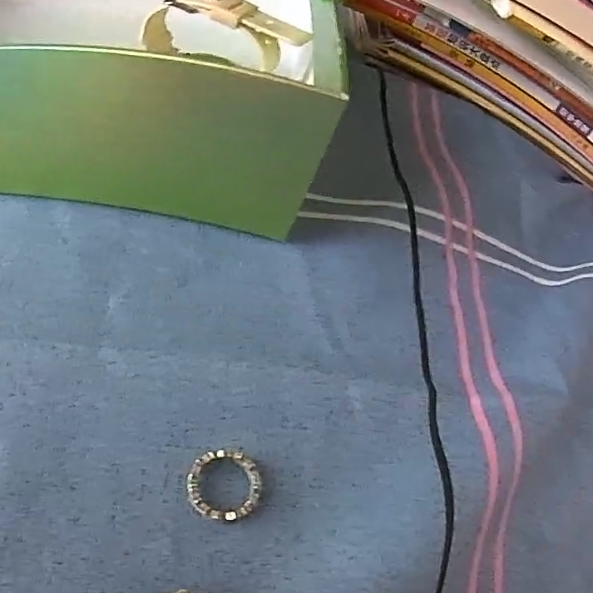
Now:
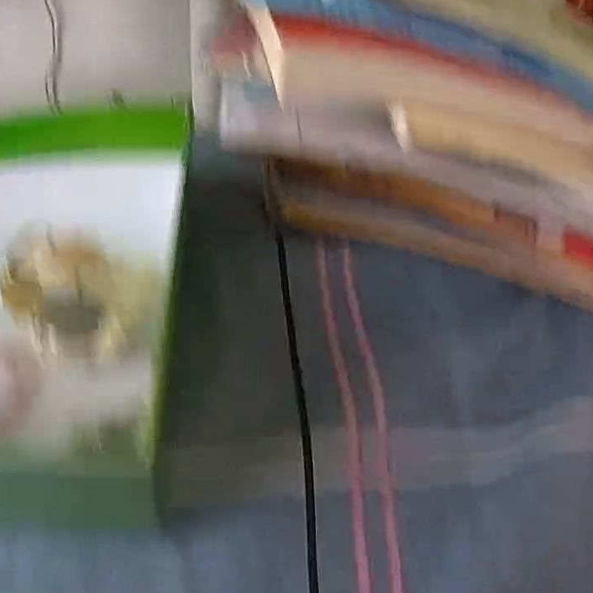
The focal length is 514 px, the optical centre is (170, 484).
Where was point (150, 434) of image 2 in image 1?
[344, 87]
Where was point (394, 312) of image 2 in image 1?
[473, 146]
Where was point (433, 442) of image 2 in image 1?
[508, 243]
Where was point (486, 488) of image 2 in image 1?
[550, 292]
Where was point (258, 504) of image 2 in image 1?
[369, 237]
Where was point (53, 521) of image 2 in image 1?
[194, 188]
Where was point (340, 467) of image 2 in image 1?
[436, 232]
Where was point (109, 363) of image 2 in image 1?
hidden
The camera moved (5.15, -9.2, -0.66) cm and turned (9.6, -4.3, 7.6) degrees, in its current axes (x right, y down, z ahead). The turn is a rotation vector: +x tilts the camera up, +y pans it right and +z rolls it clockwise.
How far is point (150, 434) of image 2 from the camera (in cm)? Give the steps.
Same point in image 1: (344, 87)
Lens distortion: too large to triangulate
Depth by eye ~ 13.5 cm
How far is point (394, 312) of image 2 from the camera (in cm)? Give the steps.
Same point in image 1: (473, 146)
Lens distortion: too large to triangulate
Depth by eye ~ 23.2 cm
